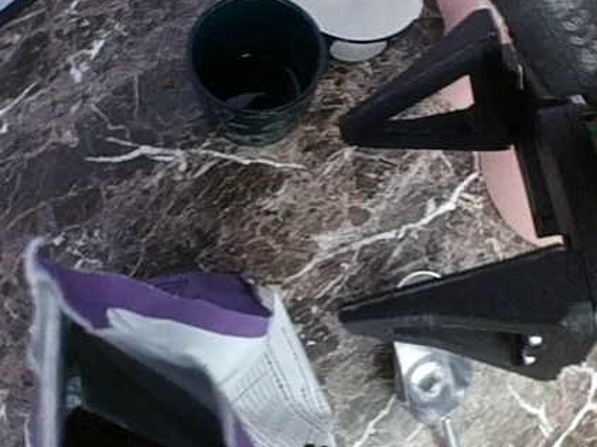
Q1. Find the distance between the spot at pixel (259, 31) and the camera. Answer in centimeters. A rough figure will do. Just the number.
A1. 33

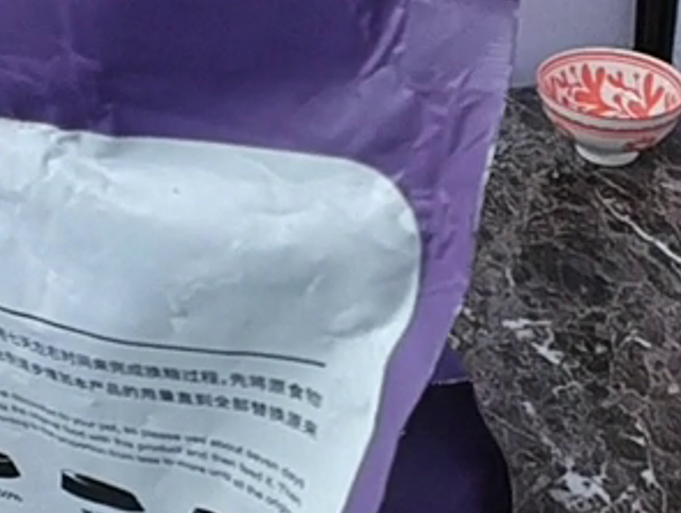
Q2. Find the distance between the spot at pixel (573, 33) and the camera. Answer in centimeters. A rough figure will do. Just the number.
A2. 71

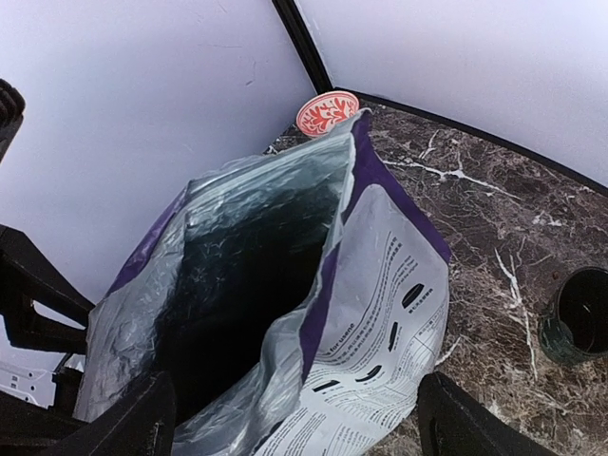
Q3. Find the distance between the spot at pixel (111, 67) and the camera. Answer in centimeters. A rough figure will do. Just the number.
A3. 42

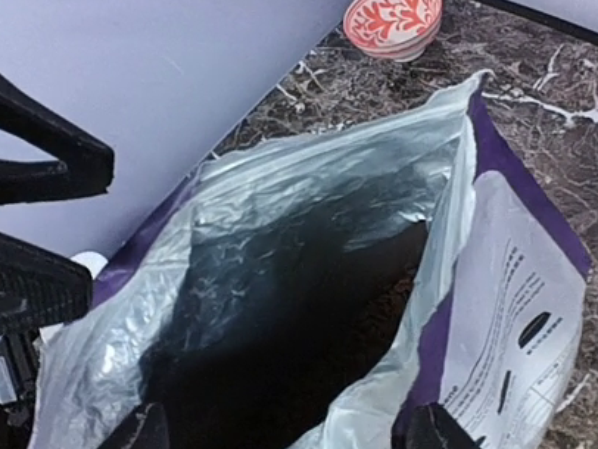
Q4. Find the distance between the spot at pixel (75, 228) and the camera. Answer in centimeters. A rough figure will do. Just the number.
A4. 61

